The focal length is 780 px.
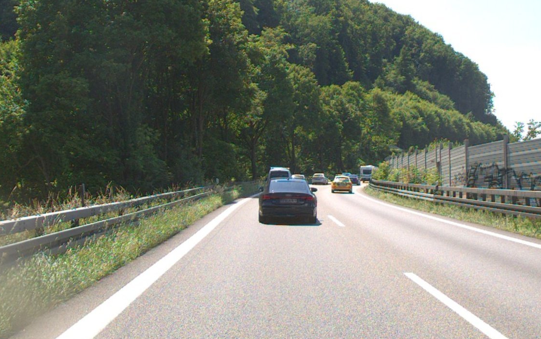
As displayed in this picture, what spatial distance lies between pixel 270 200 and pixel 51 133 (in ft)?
69.9

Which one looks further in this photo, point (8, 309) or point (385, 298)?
point (385, 298)

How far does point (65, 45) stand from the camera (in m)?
41.0

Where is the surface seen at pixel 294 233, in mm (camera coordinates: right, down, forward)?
(632, 1611, 20758)

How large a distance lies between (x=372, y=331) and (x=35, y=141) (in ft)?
120

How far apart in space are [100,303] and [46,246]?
1.45 m

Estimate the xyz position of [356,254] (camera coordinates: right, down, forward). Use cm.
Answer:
(168, 160, 1528)

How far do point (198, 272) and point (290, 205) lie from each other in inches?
466

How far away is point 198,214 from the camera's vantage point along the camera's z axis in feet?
85.3

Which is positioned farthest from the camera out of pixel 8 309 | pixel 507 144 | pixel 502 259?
pixel 507 144

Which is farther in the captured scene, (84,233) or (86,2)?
(86,2)

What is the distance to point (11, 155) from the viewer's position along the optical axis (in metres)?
41.7

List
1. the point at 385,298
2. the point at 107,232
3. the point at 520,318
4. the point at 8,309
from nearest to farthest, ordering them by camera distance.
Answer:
the point at 8,309 → the point at 520,318 → the point at 385,298 → the point at 107,232

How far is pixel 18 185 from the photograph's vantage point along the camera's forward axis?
141 feet

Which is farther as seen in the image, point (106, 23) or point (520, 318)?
point (106, 23)

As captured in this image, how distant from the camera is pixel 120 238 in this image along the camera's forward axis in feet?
43.5

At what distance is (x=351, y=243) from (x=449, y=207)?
1600cm

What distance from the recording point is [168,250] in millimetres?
15666

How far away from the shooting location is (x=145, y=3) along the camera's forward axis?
4298cm

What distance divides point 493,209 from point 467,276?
16.9m

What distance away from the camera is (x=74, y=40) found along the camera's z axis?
139ft

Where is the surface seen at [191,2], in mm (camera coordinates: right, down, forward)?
(-4567, -9165, 45248)

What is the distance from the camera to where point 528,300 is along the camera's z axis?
958 centimetres
